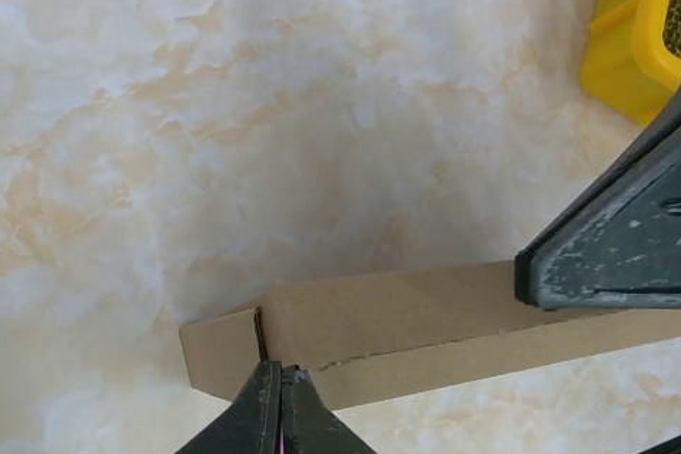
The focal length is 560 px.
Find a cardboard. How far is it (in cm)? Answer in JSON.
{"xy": [379, 337], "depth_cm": 15.1}
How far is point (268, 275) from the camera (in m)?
0.292
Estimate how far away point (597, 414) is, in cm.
36.4
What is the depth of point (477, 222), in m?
0.340
